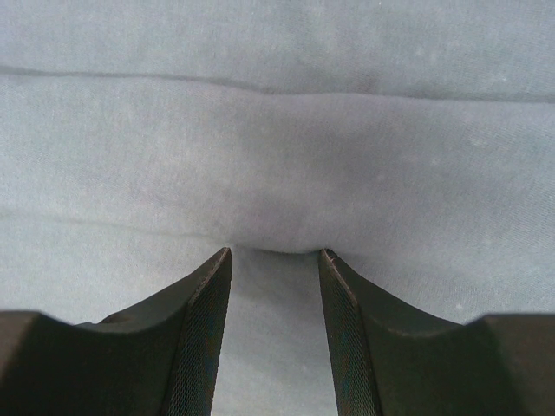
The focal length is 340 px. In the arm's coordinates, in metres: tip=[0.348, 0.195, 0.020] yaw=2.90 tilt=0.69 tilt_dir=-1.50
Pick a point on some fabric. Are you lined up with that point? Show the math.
Fabric: at (378, 132)
Where the gripper would land if lowered vertically: (279, 249)
Error right in the picture ≈ 0.040 m
Error up in the picture ≈ 0.053 m
Picture right, in the arm's axes = (cos(yaw), sin(yaw)) = (cos(2.90), sin(2.90)) = (-0.971, 0.239)
Picture up, in the arm's axes = (-sin(yaw), cos(yaw)) = (-0.239, -0.971)
Move = error right · picture right + error up · picture up = 0.040 · (-0.971, 0.239) + 0.053 · (-0.239, -0.971) = (-0.052, -0.042) m
Goal = tip + move = (0.348, 0.195) + (-0.052, -0.042) = (0.296, 0.153) m
Distance to move = √((-0.052)² + (-0.042)²) = 0.067 m
Lined up (within 0.02 m)? 0.067 ≥ 0.02, so no
